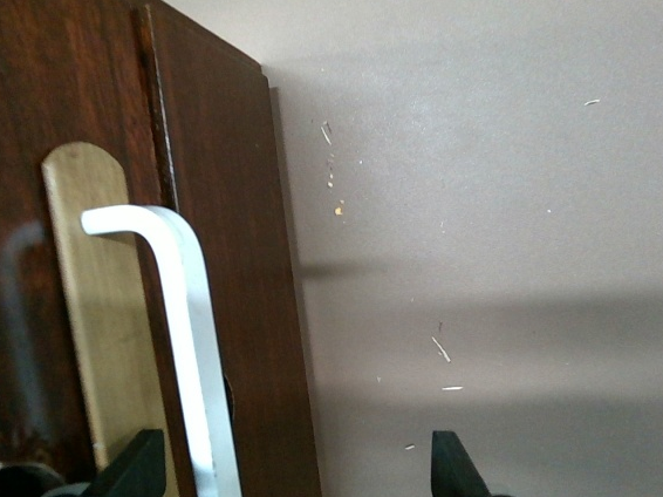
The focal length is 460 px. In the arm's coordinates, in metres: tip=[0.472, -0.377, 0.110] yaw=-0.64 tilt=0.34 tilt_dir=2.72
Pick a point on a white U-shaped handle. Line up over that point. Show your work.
White U-shaped handle: at (172, 240)
Going straight down, the gripper lands at: (375, 342)
Gap right in the picture ≈ -0.022 m
Gap up in the picture ≈ 0.076 m
Picture right, in the arm's axes = (cos(yaw), sin(yaw)) = (cos(-0.64), sin(-0.64)) = (0.802, -0.597)
Picture up, in the arm's axes = (-sin(yaw), cos(yaw)) = (0.597, 0.802)
Move = gap right × picture right + gap up × picture up = -0.022 × (0.802, -0.597) + 0.076 × (0.597, 0.802) = (0.028, 0.074) m
New position = tip + move = (0.472, -0.377) + (0.028, 0.074) = (0.500, -0.303) m
Length of the move = √(0.028² + 0.074²) = 0.079 m
Lined up already (within 0.02 m)? 0.079 ≥ 0.02, so no
